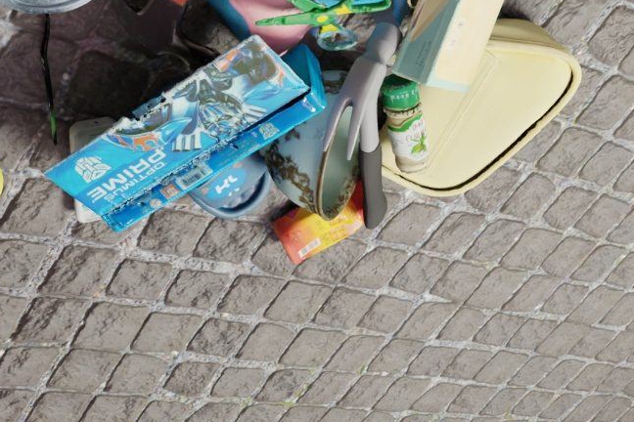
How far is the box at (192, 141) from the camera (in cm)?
83.1
